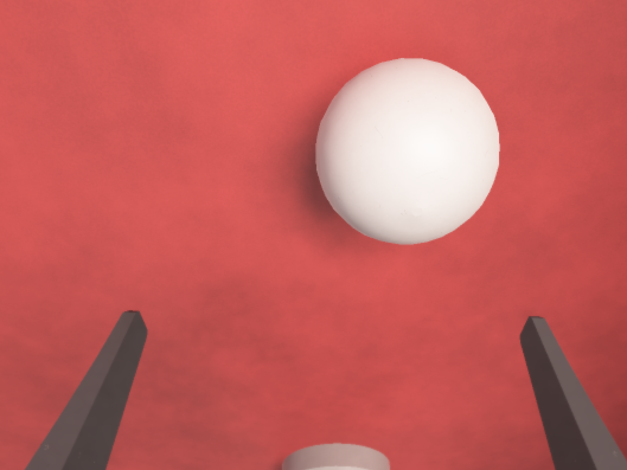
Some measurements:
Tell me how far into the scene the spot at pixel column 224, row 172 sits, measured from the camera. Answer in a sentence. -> The image puts the spot at pixel column 224, row 172 at a depth of 19.2cm.
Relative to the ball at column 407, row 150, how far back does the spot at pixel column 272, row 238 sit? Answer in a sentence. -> Along the depth axis, the spot at pixel column 272, row 238 lies beyond the ball at column 407, row 150 by 9.3cm.
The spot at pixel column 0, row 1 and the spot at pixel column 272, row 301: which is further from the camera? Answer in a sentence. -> Comparing the spot at pixel column 272, row 301 and the spot at pixel column 0, row 1, the more distant object is the spot at pixel column 272, row 301.
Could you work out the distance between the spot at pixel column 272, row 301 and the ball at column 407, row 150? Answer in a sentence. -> The distance separating the spot at pixel column 272, row 301 and the ball at column 407, row 150 is roughly 14.3cm.
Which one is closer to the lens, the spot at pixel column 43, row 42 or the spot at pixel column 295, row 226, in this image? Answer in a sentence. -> Between the spot at pixel column 43, row 42 and the spot at pixel column 295, row 226, the one more in the foreground is the spot at pixel column 43, row 42.
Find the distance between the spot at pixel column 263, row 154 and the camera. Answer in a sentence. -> The camera sees the spot at pixel column 263, row 154 at a depth of 18.6cm.
